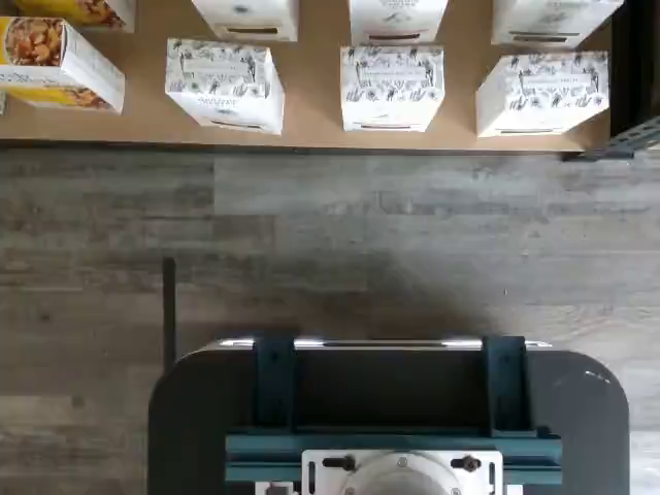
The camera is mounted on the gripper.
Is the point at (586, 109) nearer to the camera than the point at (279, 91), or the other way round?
the point at (586, 109)
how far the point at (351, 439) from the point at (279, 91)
approximately 0.495 m
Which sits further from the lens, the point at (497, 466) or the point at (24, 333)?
the point at (24, 333)
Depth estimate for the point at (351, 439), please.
approximately 0.599 m
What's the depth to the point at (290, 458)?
approximately 0.596 m
